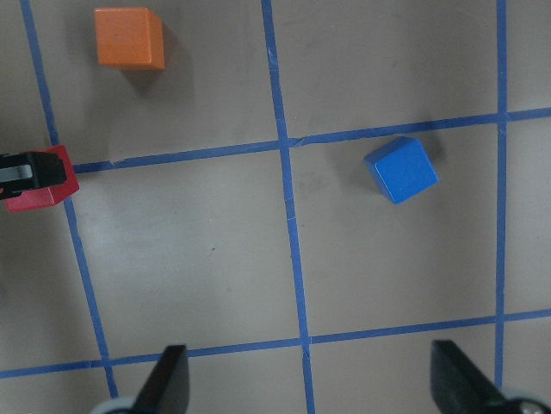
Query: To center the red block at (50, 196) on the gripper's axis, what sideways and vertical motion is required?
Result: 218 mm to the left / 45 mm up
Query: What forward advance puts the fingertips level with the red block at (50, 196)?
Result: 207 mm
